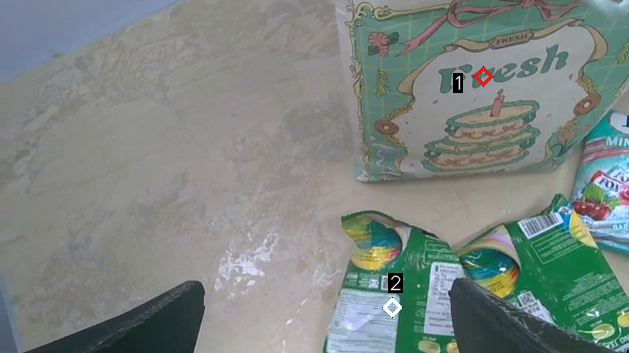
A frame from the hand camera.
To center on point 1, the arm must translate right.
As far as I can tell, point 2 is three hundred forty-seven millimetres from the camera.
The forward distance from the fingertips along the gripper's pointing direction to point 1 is one hundred sixty-three millimetres.
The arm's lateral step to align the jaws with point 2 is forty-five millimetres to the right.
